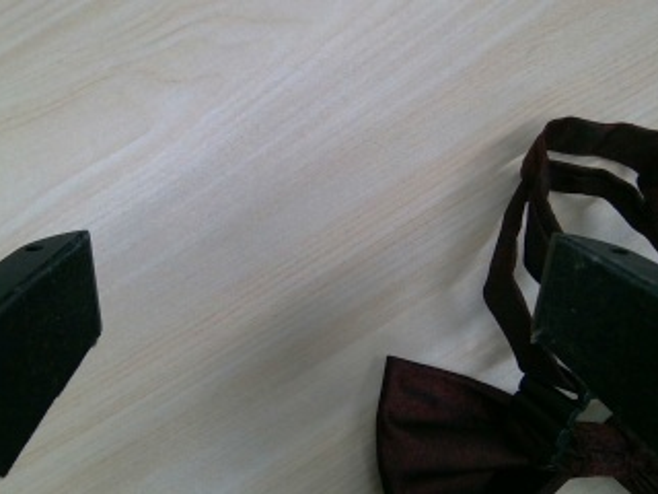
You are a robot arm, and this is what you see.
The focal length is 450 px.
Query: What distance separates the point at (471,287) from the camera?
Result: About 15.6 cm.
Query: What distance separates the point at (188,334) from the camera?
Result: About 14.9 cm.
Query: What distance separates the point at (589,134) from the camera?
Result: About 15.6 cm.
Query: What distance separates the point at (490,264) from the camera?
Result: About 15.8 cm.
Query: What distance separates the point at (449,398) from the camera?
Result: About 14.6 cm.
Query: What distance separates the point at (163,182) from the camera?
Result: About 15.7 cm.
